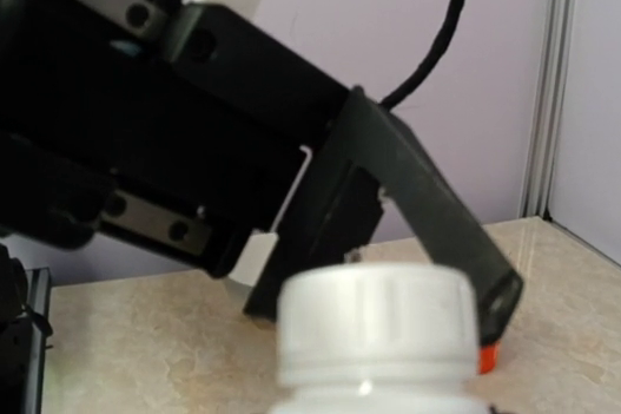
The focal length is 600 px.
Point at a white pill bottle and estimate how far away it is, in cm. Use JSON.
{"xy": [378, 337], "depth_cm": 7.2}
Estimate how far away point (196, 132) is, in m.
0.144
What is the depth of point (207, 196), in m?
0.150
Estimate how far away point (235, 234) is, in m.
0.167
